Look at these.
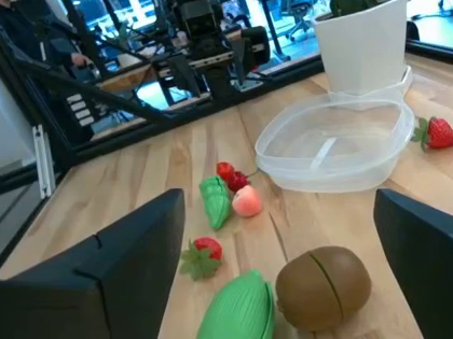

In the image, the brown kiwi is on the right.
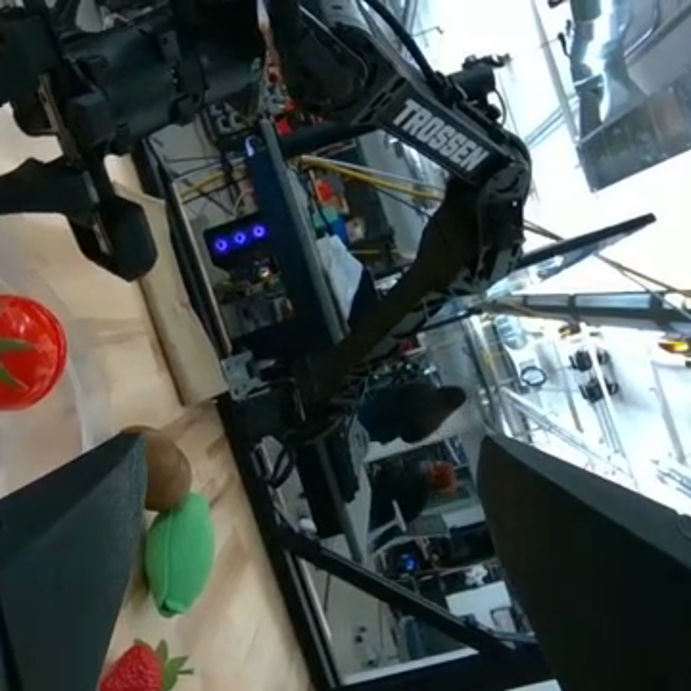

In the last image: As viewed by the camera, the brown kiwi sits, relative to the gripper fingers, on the left.
